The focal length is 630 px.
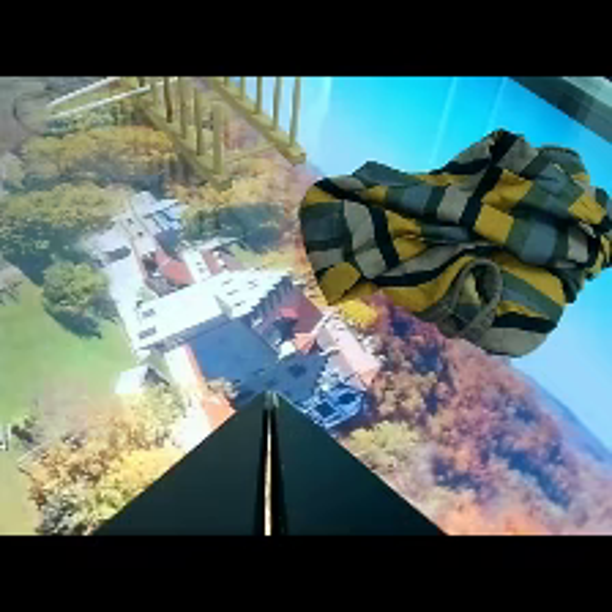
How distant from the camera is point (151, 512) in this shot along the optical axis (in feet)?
0.46
